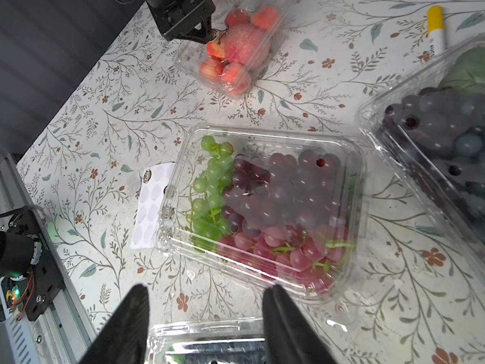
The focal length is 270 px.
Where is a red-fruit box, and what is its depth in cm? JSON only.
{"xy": [263, 214], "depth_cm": 27.2}
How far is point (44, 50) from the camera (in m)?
0.65
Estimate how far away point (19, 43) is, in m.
0.61
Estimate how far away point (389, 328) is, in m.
0.24
